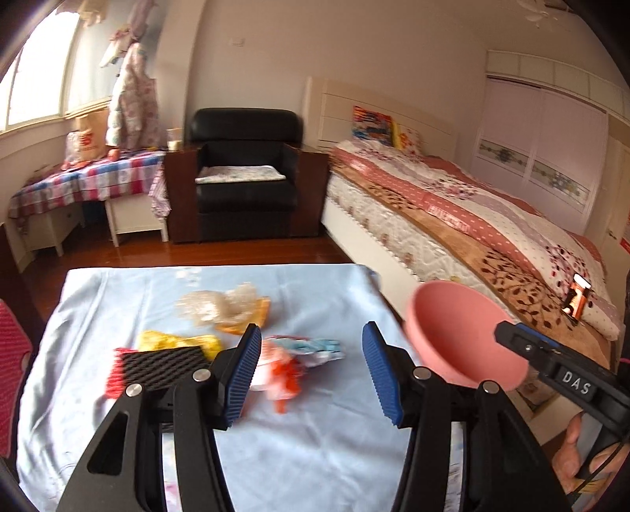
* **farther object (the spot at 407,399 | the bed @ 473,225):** The bed @ 473,225
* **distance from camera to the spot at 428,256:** 75.4 cm
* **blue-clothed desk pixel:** 118,299
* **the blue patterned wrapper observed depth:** 23.7 cm
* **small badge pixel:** Not in the image
